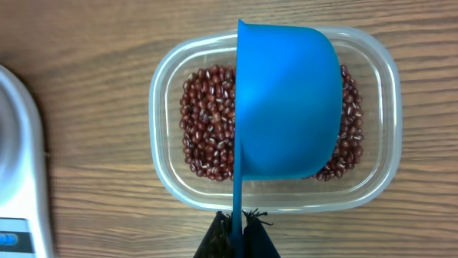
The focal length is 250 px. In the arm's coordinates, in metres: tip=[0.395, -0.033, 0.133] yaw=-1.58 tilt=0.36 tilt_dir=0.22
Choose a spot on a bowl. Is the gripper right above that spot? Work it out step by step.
Bowl: pixel (290, 201)
Going straight down, the gripper lands at: (256, 162)
Gap right in the picture ≈ 0.025 m
Gap up in the picture ≈ -0.014 m
Picture right, in the arm's axes = (cos(yaw), sin(yaw)) = (cos(-1.58), sin(-1.58)) = (-0.009, -1.000)
Picture up, in the arm's axes = (-sin(yaw), cos(yaw)) = (1.000, -0.009)
Move = gap right · picture right + gap up · picture up = 0.025 · (-0.009, -1.000) + (-0.014) · (1.000, -0.009) = (-0.014, -0.025) m
Target = tip + move = (0.395, -0.033) + (-0.014, -0.025) = (0.381, -0.058) m
Length of the move = √((-0.014)² + (-0.025)²) = 0.029 m
Lined up (within 0.02 m)? 0.029 ≥ 0.02, so no
